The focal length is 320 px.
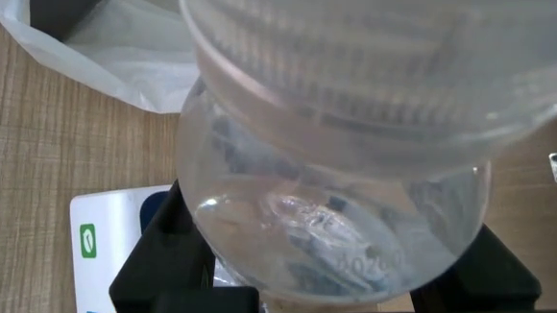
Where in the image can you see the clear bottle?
(335, 220)

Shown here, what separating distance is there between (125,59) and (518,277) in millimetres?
188

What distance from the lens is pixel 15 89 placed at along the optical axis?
168 millimetres

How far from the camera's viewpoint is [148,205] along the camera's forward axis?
162 millimetres

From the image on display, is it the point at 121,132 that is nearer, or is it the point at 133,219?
the point at 133,219

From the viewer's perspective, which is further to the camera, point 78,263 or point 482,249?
point 78,263

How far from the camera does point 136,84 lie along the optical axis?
6.64 inches

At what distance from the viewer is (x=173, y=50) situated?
238 millimetres

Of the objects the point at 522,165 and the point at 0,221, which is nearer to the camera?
the point at 0,221

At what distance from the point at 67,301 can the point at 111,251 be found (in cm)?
5.4

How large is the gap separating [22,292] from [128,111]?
12.0cm

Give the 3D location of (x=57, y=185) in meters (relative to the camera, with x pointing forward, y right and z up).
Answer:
(0.177, -0.128, -0.017)

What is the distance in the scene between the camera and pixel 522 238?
36.3cm

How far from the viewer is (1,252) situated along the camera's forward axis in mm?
155

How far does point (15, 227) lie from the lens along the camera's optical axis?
16.0 centimetres

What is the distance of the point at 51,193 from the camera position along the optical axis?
0.17 metres

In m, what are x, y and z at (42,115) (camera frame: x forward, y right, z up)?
(0.177, -0.136, 0.024)

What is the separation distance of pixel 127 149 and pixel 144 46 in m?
0.07
